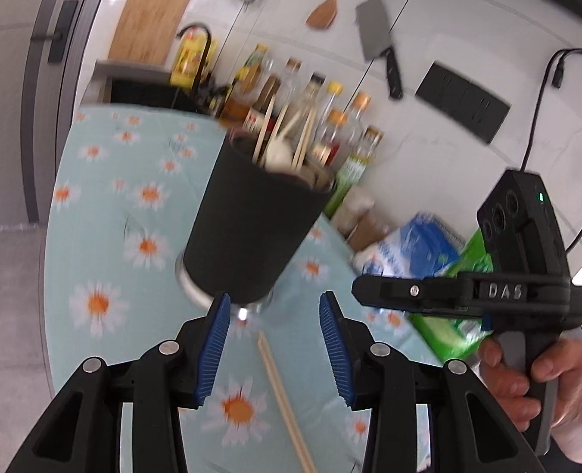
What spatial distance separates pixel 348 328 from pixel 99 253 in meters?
0.27

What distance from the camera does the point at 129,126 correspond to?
47.1 cm

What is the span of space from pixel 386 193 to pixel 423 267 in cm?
17.4

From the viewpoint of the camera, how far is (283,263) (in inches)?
10.00

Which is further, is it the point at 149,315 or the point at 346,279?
the point at 346,279

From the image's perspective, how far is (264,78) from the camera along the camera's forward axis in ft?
2.05

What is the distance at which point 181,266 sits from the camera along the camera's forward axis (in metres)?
0.28

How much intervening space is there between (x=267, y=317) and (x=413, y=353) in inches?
9.55

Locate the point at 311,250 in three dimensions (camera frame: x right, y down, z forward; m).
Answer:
(0.033, 0.023, 0.435)

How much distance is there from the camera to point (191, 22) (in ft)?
2.56

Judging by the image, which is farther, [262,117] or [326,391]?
[262,117]

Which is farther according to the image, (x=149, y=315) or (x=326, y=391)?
(x=326, y=391)

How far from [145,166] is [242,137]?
0.26 metres

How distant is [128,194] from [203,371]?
0.34 m

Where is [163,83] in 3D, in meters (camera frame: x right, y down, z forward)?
(-0.513, -0.625, 0.866)

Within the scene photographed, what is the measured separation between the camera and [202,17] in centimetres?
78.7

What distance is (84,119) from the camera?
16.20 inches

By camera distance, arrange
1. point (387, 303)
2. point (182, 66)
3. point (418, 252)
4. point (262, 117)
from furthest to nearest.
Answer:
point (182, 66), point (262, 117), point (418, 252), point (387, 303)

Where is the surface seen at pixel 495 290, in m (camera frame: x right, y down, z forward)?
(0.103, 0.027, 0.103)

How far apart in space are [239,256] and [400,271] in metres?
0.30

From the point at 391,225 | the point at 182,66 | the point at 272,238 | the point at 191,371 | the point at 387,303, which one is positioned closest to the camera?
the point at 191,371

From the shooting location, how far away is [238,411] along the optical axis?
19.3 centimetres

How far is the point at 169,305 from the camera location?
0.24 m
